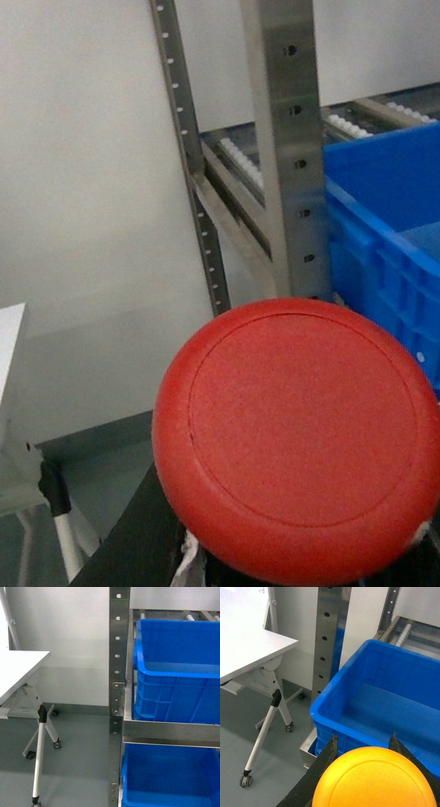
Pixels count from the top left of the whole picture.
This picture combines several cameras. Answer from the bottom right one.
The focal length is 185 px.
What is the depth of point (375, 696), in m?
0.576
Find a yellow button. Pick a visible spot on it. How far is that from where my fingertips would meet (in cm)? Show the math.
Where the fingertips would meet: at (362, 743), depth ~ 10.1 cm
Yellow button: at (374, 779), depth ~ 6.1 cm
Forward = object depth - fingertip depth = 6.1 - 10.1 = -4.0 cm
Right of the fingertips ~ 0.1 cm
Down from the fingertips ~ 0.3 cm
Straight-line distance = sqrt(forward**2 + right**2 + down**2) = sqrt((-4.0)**2 + 0.1**2 + 0.3**2) = 4.0 cm
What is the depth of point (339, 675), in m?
0.388
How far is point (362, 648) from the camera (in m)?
0.479
